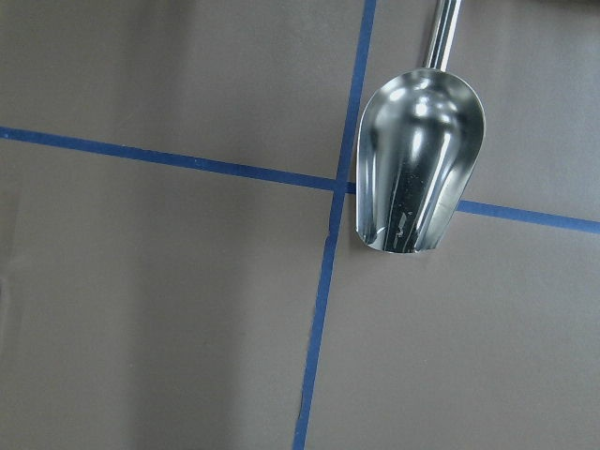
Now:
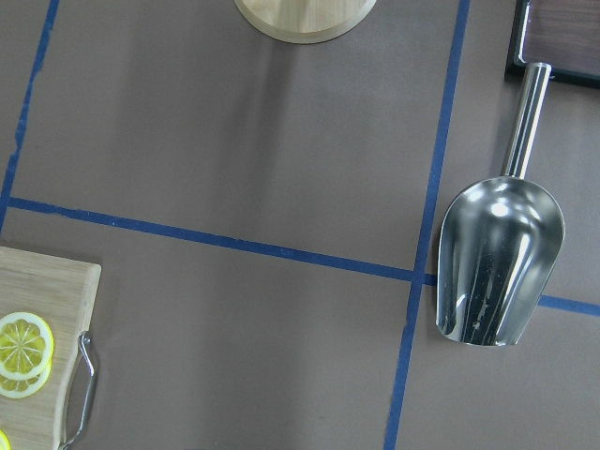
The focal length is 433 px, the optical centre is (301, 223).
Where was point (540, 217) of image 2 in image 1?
[461, 115]
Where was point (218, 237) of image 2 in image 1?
[125, 148]
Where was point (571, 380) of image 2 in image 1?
[492, 285]
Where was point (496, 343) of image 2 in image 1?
[416, 250]
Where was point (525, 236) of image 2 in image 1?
[446, 136]
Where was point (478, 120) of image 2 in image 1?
[404, 17]
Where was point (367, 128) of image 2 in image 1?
[286, 26]
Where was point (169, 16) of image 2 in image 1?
out of view
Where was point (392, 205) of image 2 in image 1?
[313, 111]
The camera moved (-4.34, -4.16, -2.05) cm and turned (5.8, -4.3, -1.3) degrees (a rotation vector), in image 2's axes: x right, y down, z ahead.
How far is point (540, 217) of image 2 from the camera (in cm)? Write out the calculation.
Same point in image 1: (461, 115)
Lens distortion: small
Without the rotation = (461, 115) rotated by (-5.8, 4.3, 1.3) degrees = (497, 162)
Shift in y = 162 - 217 = -55 px
Pixels from centre = 162 - 223 = -61 px
Depth = (focal length * move down - pixels from centre * move ahead) / shift = (433 * (-4.16) - (-61) * (-2.05)) / (-55) = (-1801.28 - 125.05) / (-55) = -1926.33 / (-55) = 35.0 cm
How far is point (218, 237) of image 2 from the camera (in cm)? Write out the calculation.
Same point in image 1: (125, 148)
Lens distortion: small
Without the rotation = (125, 148) rotated by (-5.8, 4.3, 1.3) degrees = (165, 190)
Shift in x = 165 - 218 = -53 px
Pixels from centre = 165 - 301 = -136 px
Depth = (focal length * move right - pixels from centre * move ahead) / shift = (433 * (-4.34) - (-136) * (-2.05)) / (-53) = (-1879.22 - 278.8) / (-53) = -2158.02 / (-53) = 40.7 cm
